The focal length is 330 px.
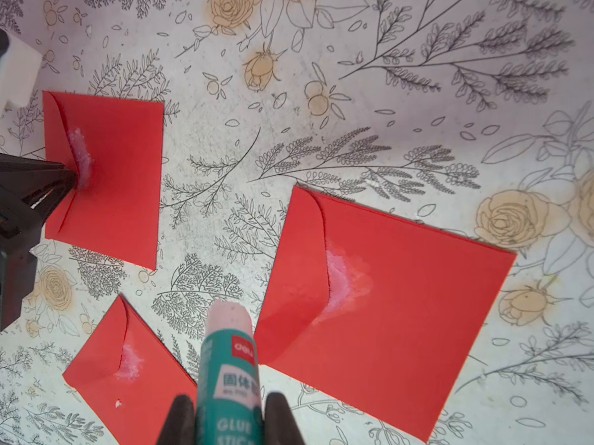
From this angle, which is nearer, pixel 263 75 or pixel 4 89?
pixel 4 89

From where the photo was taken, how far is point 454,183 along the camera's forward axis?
18.1cm

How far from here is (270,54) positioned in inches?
7.36

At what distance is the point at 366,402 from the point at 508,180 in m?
0.133

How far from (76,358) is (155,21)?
0.260 metres

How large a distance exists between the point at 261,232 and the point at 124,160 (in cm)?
10.9

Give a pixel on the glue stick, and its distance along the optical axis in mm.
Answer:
(228, 387), 78 mm

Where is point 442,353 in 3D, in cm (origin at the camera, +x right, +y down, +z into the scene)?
(7.4, 6.5, 19.6)

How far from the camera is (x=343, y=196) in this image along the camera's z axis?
7.62 inches

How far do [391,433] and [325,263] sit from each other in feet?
0.334

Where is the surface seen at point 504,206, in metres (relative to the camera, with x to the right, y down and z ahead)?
(0.093, -0.007, 0.179)

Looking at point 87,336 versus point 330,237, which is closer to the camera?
point 330,237

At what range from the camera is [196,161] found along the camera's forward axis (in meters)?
0.206

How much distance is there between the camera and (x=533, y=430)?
0.194 metres

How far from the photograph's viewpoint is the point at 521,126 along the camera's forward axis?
0.565 feet

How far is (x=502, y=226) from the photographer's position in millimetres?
180

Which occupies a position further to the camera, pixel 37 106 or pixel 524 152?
pixel 37 106

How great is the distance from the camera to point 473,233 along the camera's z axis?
0.602 feet
